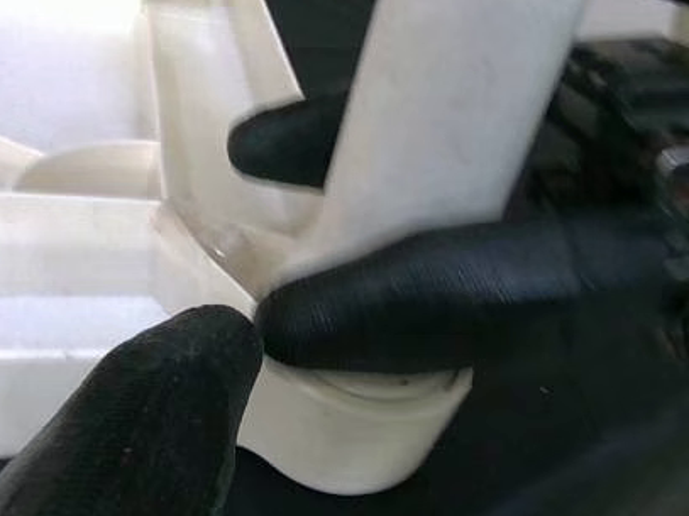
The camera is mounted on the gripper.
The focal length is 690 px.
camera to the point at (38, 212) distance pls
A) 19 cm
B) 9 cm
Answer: A) 19 cm
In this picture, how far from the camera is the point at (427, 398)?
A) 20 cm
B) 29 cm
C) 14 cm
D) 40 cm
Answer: C) 14 cm
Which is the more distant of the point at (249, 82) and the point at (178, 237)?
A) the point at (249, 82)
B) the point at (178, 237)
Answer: A) the point at (249, 82)
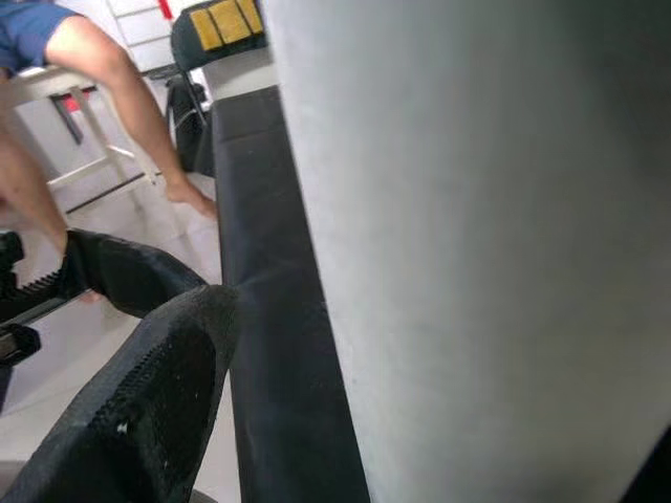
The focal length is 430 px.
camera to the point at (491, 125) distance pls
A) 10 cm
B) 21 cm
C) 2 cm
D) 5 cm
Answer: D) 5 cm
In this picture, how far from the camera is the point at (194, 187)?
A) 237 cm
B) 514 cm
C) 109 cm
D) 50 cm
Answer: C) 109 cm
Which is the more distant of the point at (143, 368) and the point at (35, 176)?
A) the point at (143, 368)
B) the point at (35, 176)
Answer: B) the point at (35, 176)
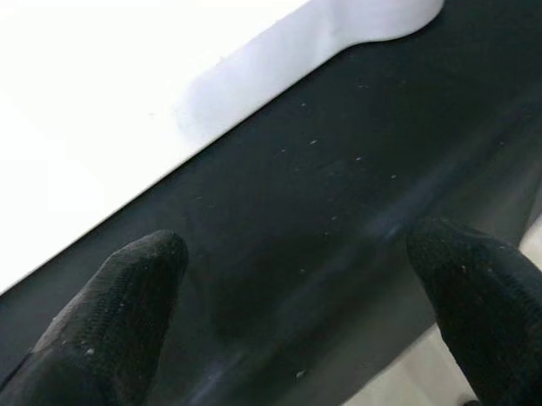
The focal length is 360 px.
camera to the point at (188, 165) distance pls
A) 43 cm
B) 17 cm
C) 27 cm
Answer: B) 17 cm
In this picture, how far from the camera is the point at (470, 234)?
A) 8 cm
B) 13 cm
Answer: A) 8 cm
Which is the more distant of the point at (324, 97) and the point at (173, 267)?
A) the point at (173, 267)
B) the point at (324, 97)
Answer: B) the point at (324, 97)
